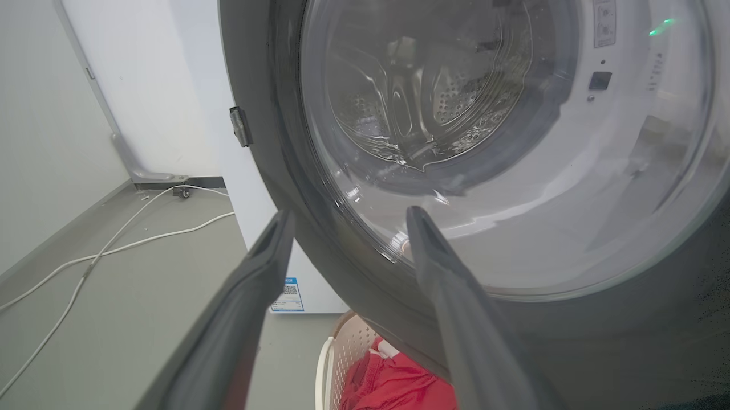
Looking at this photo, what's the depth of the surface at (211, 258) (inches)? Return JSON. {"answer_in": 31.0}
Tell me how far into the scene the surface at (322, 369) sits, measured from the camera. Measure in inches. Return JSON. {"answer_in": 13.9}
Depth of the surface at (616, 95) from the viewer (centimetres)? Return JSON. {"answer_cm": 33.8}
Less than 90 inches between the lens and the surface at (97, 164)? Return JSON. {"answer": true}
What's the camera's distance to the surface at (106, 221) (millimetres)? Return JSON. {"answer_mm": 953}
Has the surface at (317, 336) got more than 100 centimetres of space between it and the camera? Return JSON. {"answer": false}
